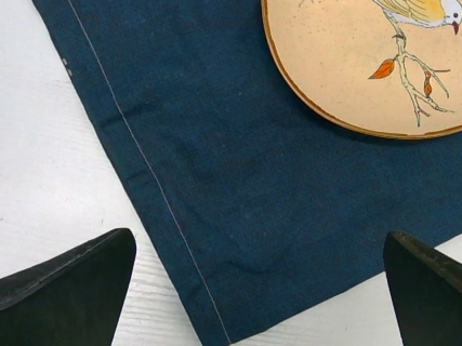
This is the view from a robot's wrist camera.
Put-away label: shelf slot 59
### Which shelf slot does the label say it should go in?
It should go in shelf slot 59.

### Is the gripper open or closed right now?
The gripper is open, with its two fingers well apart.

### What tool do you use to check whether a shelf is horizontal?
A spirit level

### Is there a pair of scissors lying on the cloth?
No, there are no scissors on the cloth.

### Fingertips to the plate at pixel (398, 21), what's the distance? I need it in centimeters. Just the number.
22.8

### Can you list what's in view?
A dark blue cloth, part of a round plate with a bird and branch design, a white wood-grain surface and two dark gripper fingers.

